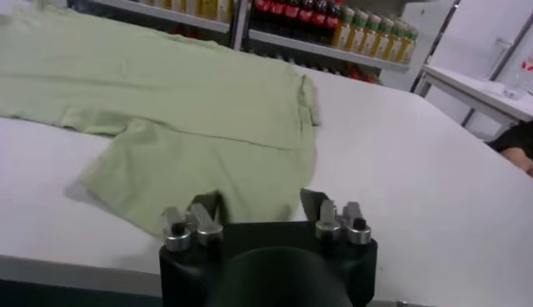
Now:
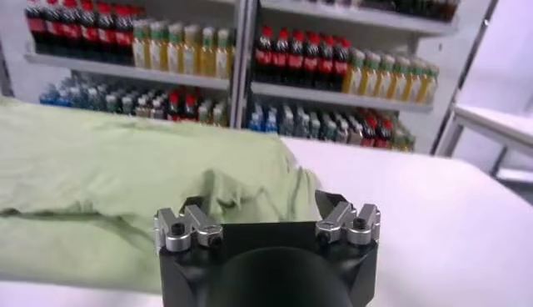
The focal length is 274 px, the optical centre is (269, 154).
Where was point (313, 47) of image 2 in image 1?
[309, 0]
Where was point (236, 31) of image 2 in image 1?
out of view
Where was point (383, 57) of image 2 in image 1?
[371, 16]
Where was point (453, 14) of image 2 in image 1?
out of view
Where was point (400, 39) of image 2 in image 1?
out of view
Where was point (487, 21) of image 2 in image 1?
out of view
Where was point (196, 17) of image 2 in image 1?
out of view
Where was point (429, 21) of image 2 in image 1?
out of view
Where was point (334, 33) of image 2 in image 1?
out of view
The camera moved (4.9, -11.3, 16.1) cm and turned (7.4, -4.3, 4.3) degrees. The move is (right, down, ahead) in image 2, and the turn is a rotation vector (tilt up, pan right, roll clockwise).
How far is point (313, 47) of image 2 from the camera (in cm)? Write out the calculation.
Same point in image 1: (309, 0)
Lens distortion: small
Without the rotation = (309, 0) rotated by (-7.4, 4.3, -4.3) degrees = (317, 39)
Disparity in y = 39 - 47 = -8 px, too small to triangulate
Estimated depth ≈ 122.2 cm
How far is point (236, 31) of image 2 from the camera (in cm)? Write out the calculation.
Same point in image 1: out of view, so can't triangulate
Estimated depth ≈ 110.0 cm
